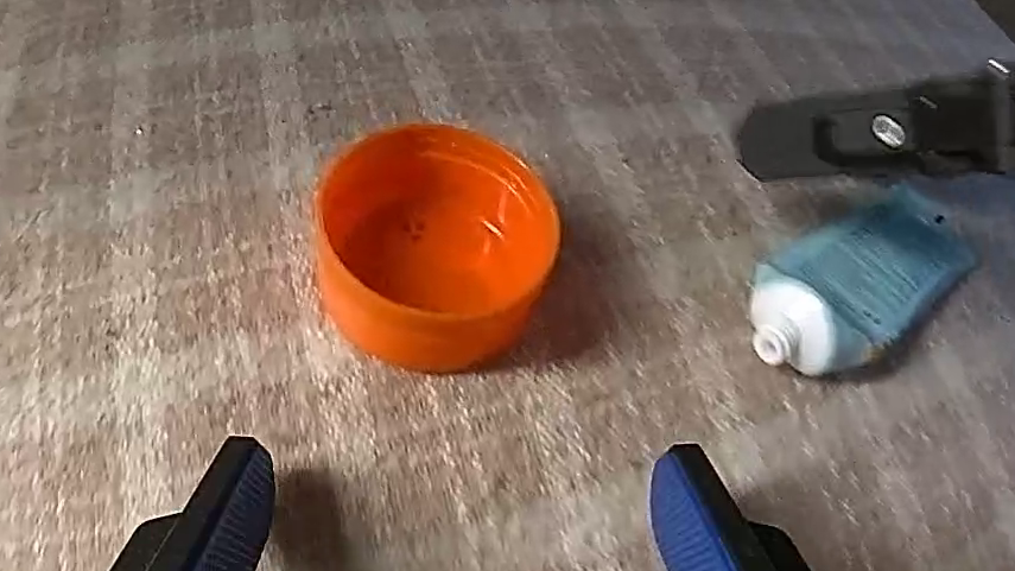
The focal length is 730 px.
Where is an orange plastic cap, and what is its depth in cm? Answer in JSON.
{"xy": [438, 249], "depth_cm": 15.5}
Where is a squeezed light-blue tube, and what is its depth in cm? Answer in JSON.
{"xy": [860, 285], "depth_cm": 16.3}
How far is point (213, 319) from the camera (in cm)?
14.2
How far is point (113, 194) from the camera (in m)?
0.155
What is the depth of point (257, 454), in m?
0.110
